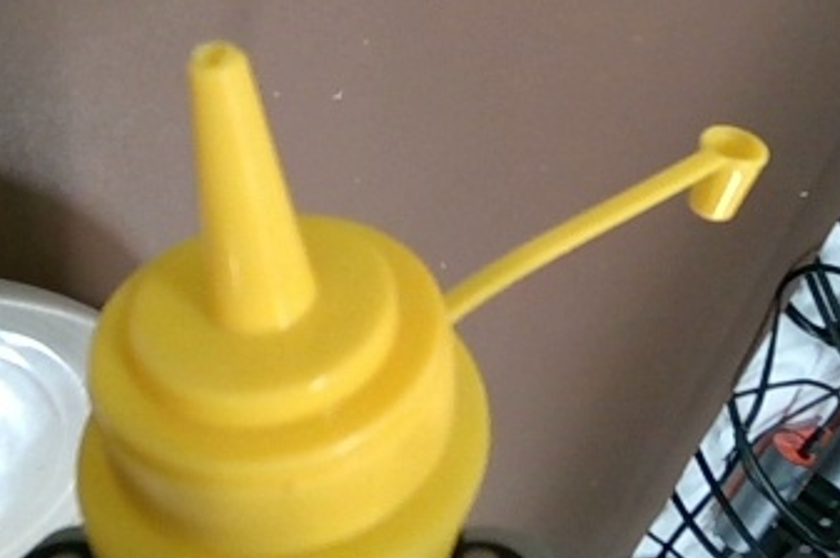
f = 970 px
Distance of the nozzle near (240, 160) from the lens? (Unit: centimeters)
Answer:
Somewhere near 9.6 centimeters.
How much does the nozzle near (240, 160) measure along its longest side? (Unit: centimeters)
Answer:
Looks like 3.0 centimeters.
